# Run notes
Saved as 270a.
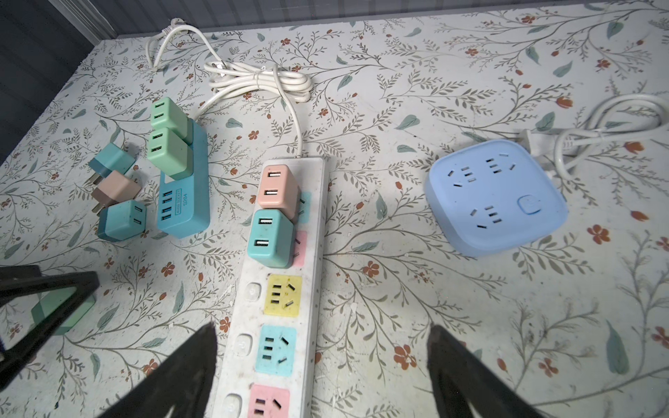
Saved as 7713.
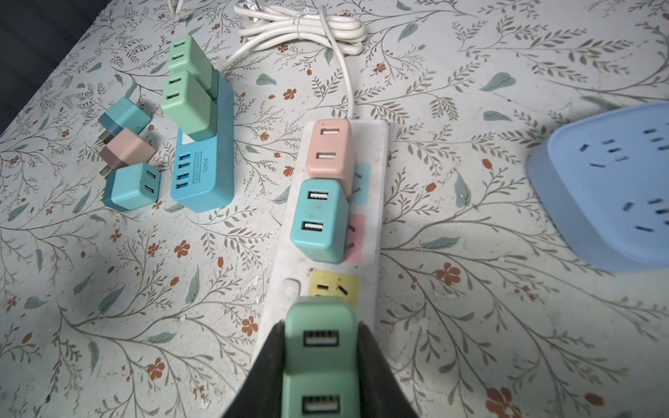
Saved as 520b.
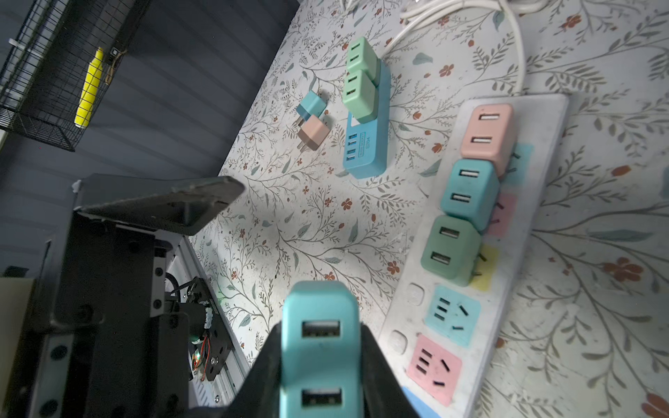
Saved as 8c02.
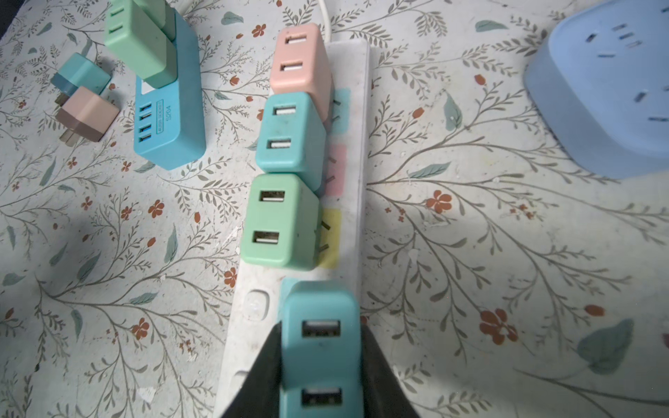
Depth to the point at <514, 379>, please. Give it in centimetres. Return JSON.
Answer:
{"result_cm": 12.9}
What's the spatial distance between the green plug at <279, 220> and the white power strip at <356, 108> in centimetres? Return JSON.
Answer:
{"result_cm": 9.9}
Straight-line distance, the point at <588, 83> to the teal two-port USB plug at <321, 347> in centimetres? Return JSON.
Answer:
{"result_cm": 19.2}
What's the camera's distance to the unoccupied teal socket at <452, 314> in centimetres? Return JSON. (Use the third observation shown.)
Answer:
{"result_cm": 18.7}
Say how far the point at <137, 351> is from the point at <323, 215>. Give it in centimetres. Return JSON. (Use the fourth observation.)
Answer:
{"result_cm": 18.6}
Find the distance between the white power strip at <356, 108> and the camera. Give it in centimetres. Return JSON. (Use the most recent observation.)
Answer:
{"result_cm": 16.2}
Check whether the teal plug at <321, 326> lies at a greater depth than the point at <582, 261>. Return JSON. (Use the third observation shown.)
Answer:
{"result": false}
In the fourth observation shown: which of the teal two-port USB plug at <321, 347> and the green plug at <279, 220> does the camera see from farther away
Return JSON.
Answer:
{"result": "green plug"}
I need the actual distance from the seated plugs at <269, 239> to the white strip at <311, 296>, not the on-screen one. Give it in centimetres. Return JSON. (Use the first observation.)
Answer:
{"result_cm": 6.5}
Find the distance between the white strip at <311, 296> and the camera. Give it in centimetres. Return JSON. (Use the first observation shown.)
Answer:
{"result_cm": 21.5}
